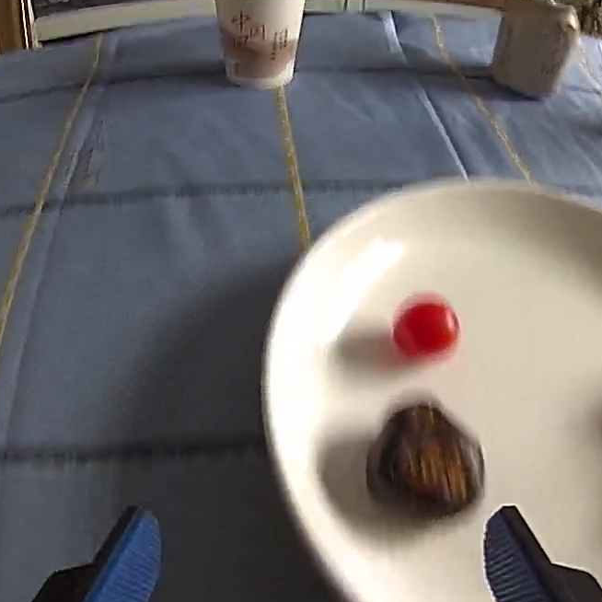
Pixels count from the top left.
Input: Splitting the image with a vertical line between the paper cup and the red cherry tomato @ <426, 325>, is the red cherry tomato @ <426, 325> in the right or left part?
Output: Right.
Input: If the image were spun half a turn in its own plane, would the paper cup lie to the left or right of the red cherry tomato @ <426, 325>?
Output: Right.
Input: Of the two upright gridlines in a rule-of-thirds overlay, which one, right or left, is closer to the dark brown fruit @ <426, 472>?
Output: Right.
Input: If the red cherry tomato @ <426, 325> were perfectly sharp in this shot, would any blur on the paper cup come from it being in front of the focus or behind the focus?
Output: Behind the focus.
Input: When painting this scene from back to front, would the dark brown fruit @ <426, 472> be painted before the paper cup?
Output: No.
